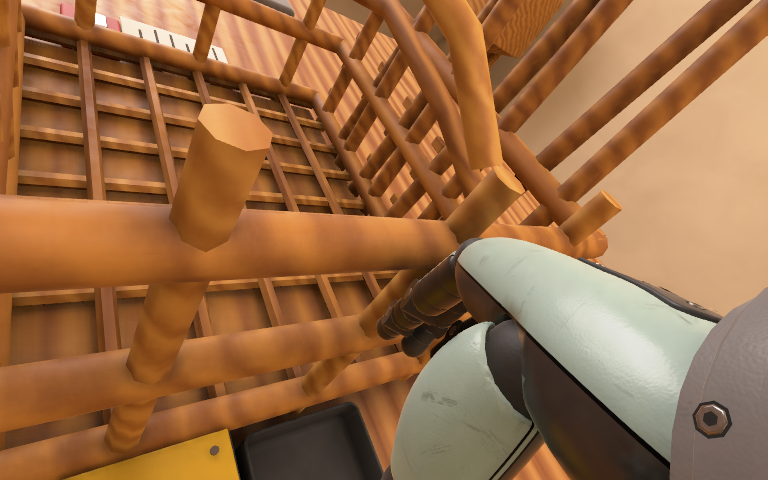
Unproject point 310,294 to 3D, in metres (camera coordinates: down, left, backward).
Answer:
(0.061, 0.082, -0.441)

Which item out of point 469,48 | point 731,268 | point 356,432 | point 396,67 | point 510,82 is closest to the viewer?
point 469,48

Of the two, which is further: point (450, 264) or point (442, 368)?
point (450, 264)

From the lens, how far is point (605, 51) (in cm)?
239.2

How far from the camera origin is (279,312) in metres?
0.380

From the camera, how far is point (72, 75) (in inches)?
18.28

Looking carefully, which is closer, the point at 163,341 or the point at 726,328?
the point at 726,328

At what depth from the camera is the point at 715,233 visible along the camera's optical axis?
1997 millimetres

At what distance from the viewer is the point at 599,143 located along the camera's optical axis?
241.4cm

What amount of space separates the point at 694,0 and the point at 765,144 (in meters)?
0.846

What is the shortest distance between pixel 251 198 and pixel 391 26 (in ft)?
0.814

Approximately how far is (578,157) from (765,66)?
90.5 cm

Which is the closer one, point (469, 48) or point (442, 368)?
point (442, 368)

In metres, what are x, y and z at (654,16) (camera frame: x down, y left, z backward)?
(-1.244, -1.506, -2.202)

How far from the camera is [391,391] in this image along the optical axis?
445 mm

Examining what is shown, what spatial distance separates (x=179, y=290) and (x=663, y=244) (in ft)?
8.468

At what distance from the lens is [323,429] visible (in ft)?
1.225

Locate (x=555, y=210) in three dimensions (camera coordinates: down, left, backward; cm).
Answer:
(-2.7, -15.9, -36.7)

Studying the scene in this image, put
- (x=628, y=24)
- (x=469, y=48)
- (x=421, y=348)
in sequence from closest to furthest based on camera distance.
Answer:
(x=421, y=348) < (x=469, y=48) < (x=628, y=24)

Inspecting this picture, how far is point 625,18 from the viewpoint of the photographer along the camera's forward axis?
2.312m

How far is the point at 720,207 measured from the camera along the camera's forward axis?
198.3 centimetres

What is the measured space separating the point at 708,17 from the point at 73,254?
414 millimetres

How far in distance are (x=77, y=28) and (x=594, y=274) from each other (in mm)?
629
